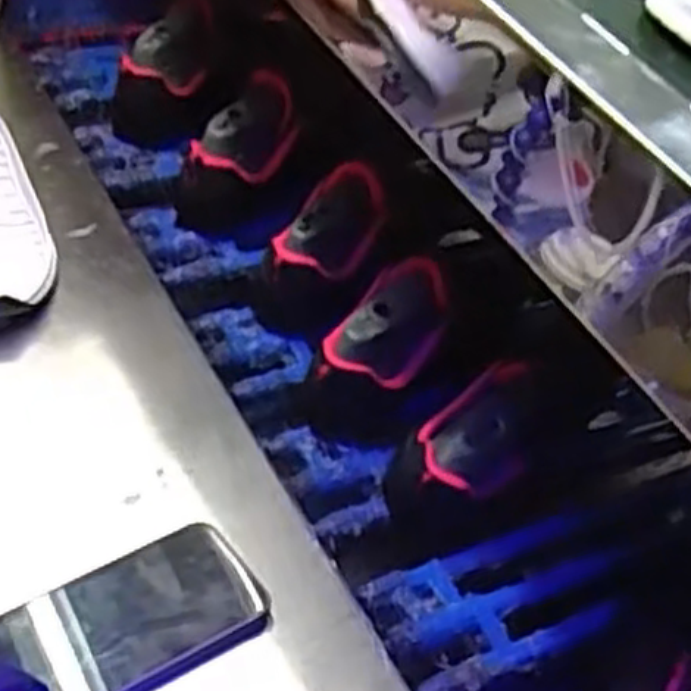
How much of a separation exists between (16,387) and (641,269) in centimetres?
47.7

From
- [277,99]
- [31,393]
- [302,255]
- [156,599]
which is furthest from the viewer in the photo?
[277,99]

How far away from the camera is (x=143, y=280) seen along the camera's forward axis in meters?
0.858

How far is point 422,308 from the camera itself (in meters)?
0.768

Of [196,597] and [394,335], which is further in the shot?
[394,335]

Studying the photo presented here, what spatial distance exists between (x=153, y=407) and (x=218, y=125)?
29.7cm

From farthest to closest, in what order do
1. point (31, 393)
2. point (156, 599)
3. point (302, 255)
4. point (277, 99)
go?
point (277, 99)
point (302, 255)
point (31, 393)
point (156, 599)

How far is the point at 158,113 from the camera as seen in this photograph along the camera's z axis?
41.55 inches

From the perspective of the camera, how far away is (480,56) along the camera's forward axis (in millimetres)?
1149

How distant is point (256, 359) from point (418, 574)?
238mm

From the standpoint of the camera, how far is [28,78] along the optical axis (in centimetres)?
110.2

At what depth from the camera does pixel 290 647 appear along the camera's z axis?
0.635 metres

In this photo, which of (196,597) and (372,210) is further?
(372,210)

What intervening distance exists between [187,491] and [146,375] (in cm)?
10.7

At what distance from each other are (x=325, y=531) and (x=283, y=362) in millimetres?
179

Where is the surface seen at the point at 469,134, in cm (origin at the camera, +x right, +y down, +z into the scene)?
(12.6, -21.1, 112.4)

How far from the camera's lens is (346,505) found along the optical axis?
2.543 ft

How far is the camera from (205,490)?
0.709m

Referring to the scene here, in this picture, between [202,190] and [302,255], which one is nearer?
[302,255]

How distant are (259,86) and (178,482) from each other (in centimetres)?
40.3

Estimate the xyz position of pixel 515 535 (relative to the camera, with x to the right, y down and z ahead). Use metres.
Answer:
(0.122, 0.139, 0.763)

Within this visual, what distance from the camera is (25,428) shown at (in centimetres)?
71.8

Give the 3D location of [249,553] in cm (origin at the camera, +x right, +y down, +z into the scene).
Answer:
(-6.2, 13.5, 67.4)
